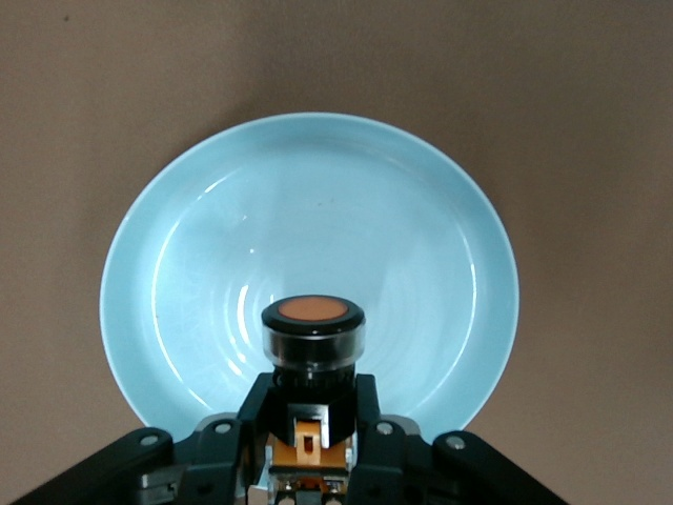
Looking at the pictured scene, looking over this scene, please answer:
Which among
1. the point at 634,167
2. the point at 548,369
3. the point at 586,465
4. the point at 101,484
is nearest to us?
the point at 101,484

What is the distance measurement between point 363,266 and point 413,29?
0.103m

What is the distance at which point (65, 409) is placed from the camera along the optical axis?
0.666 feet

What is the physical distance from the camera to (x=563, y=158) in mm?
189

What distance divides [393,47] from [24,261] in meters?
0.185

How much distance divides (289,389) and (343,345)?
0.079 ft

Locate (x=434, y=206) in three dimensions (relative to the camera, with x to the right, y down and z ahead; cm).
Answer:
(4.2, -2.2, 18.2)

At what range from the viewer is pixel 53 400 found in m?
0.201

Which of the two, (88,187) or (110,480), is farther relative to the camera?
(88,187)

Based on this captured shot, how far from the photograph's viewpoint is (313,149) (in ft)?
0.555

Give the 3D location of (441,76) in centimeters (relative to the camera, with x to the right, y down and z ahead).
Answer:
(4.3, -7.7, 17.3)

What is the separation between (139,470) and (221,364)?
0.099m

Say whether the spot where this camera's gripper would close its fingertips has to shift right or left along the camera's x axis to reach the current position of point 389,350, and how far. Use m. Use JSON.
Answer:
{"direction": "right", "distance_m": 0.036}

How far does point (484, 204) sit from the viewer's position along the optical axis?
174mm

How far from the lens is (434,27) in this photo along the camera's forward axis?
0.549 ft

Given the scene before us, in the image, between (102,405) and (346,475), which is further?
(102,405)

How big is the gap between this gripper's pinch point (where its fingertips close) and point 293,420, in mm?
38

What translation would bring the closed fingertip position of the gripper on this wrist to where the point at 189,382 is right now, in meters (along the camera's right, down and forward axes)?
(-0.063, -0.001, 0.035)

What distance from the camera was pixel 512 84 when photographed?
0.177m

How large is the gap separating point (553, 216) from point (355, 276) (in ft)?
0.330

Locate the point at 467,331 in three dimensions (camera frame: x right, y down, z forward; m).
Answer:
(0.063, 0.037, 0.202)

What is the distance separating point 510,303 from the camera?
18.9 centimetres

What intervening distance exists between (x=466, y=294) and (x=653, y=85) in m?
0.126

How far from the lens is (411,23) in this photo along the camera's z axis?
16.6 centimetres

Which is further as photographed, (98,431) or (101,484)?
(98,431)

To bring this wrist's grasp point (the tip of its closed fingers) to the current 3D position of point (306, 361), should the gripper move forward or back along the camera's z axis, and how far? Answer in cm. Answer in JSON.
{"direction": "back", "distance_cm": 3.9}

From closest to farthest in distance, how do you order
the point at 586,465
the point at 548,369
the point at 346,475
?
1. the point at 346,475
2. the point at 548,369
3. the point at 586,465
